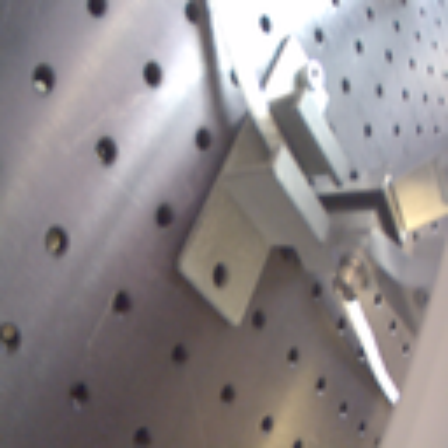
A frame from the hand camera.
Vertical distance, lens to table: 107 mm
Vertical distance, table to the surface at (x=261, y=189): 19 mm
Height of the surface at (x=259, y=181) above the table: 21 mm
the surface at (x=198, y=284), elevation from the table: 0 mm
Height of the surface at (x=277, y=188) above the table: 26 mm
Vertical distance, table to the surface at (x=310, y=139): 25 mm
